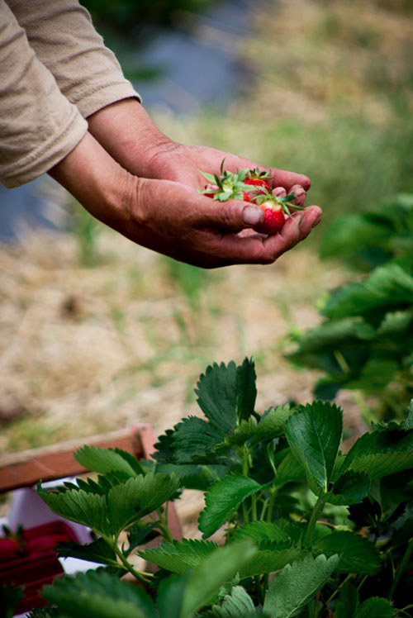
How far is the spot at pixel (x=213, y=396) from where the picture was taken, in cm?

80 centimetres

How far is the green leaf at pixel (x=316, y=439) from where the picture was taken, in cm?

74 centimetres

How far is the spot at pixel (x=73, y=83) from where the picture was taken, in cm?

100 centimetres

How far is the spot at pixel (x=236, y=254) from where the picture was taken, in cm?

95 centimetres

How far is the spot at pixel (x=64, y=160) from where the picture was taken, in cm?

96 centimetres

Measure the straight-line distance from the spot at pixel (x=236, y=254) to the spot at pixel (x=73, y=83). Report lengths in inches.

11 inches

